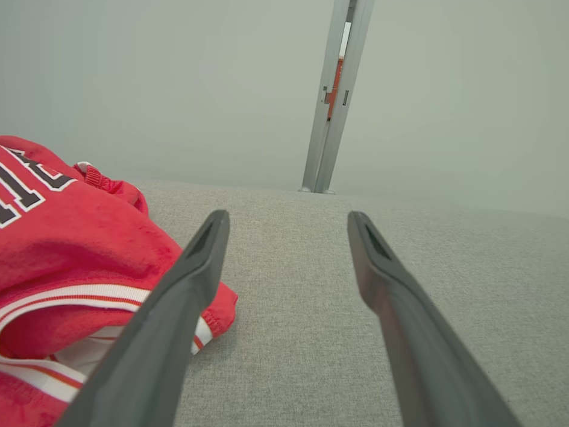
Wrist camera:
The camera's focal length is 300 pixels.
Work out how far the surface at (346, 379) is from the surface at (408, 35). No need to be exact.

70 centimeters

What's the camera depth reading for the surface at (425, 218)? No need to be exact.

46 centimeters

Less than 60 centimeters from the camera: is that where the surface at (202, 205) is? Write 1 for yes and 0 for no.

1

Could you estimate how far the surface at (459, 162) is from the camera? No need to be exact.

81 centimeters

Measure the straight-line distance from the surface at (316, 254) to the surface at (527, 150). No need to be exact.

83 centimeters

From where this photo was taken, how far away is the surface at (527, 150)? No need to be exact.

81 centimeters

